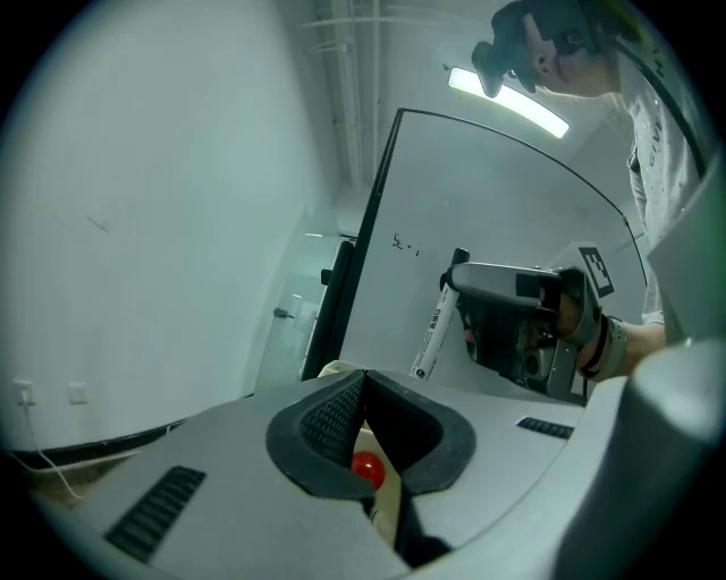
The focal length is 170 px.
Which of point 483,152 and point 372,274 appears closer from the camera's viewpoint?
point 372,274

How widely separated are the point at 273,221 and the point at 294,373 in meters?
1.817

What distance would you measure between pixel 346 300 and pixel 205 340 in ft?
4.352

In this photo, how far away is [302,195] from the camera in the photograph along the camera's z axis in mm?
1695

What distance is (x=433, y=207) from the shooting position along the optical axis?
0.929ft

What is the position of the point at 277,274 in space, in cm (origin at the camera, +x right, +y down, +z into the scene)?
(-86.9, -13.9, 163.4)

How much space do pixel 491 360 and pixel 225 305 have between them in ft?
4.835

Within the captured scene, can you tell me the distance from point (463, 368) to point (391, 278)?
0.166 meters

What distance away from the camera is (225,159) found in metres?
0.721

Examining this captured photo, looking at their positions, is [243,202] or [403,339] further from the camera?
[243,202]

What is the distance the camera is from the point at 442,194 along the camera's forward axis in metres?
0.293

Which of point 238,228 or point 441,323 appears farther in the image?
point 238,228

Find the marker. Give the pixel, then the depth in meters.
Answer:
(431,332), 0.141 meters

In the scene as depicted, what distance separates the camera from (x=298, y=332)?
6.712 feet

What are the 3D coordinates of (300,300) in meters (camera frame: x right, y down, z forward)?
(-0.773, 0.155, 2.034)

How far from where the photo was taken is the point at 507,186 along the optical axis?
30.7 cm

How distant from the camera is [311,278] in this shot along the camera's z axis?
2.261 m

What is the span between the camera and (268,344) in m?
1.621
